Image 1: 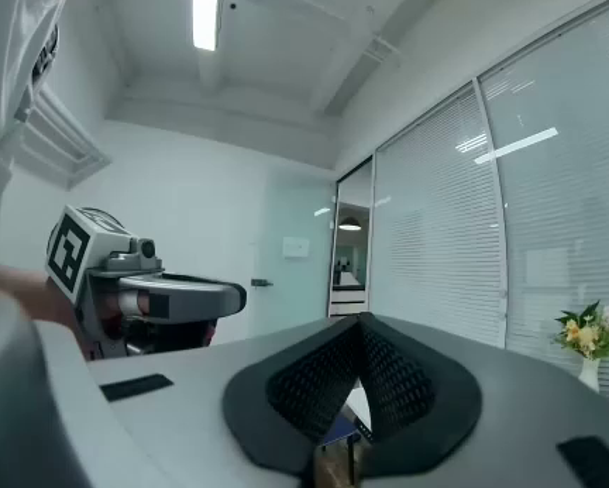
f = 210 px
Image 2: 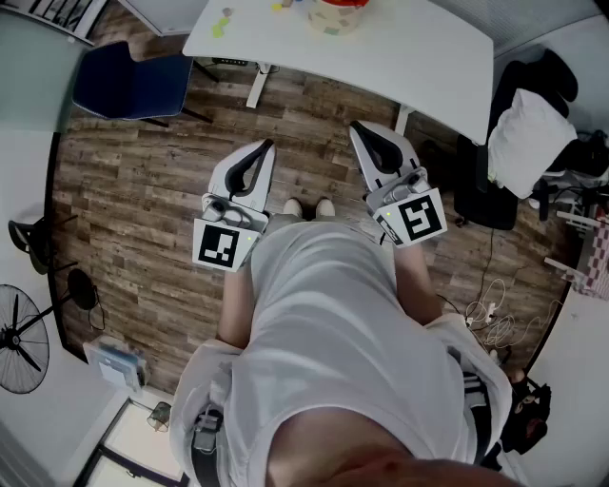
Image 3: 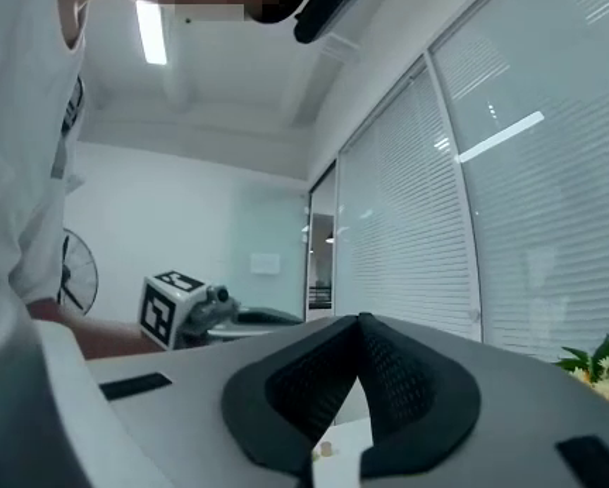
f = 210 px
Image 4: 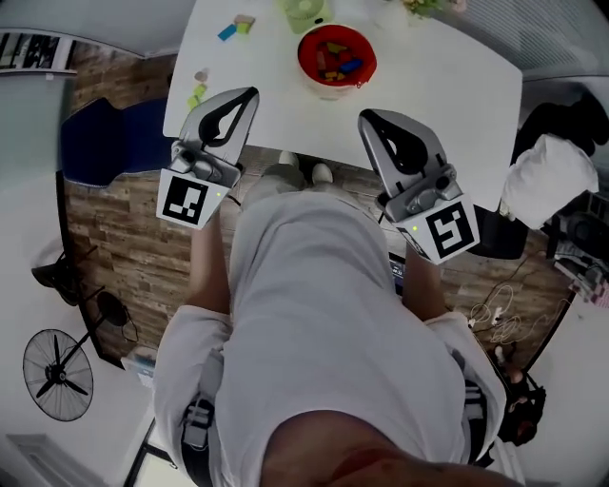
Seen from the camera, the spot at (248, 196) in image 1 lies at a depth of 2.4 meters.
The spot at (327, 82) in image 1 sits 2.0 meters from the camera.
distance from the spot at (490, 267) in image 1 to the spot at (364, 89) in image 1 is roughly 2.4 meters
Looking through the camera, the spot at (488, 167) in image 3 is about 0.4 meters away.
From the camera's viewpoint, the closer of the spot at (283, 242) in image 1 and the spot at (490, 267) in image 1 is the spot at (490, 267) in image 1.
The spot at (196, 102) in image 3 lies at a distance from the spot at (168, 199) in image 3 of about 1.4 meters.
